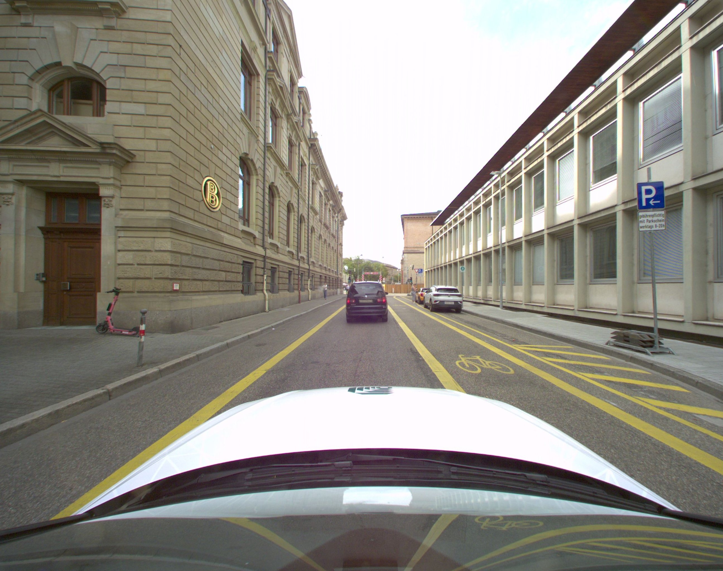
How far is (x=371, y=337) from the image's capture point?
311 inches

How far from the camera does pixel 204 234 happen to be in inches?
364

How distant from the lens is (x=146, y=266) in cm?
776

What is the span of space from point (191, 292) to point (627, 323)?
572 inches

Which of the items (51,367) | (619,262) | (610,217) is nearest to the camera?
(51,367)

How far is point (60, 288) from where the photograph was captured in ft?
26.6

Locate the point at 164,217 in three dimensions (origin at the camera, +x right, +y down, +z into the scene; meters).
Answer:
(-5.78, -1.87, 7.74)

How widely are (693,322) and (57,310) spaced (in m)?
17.8

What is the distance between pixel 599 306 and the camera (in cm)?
1038

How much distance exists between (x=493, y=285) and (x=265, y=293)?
14918mm

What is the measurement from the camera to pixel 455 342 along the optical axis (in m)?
7.28

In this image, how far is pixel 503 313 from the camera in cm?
1396

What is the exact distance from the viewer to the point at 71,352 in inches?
216

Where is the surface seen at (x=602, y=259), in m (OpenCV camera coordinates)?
(9.53, -0.98, 10.94)

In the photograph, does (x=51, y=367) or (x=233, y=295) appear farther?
(x=233, y=295)

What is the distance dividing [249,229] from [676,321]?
15520 millimetres

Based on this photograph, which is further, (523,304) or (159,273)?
(523,304)

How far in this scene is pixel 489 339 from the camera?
312 inches

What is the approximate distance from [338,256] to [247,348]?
40618mm

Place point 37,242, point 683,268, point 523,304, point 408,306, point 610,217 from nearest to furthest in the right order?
point 683,268 → point 37,242 → point 610,217 → point 523,304 → point 408,306

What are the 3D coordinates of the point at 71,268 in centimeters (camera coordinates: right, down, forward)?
(-885, -47, 812)

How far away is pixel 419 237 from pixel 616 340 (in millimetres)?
58800

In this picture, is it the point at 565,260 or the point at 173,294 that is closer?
the point at 173,294
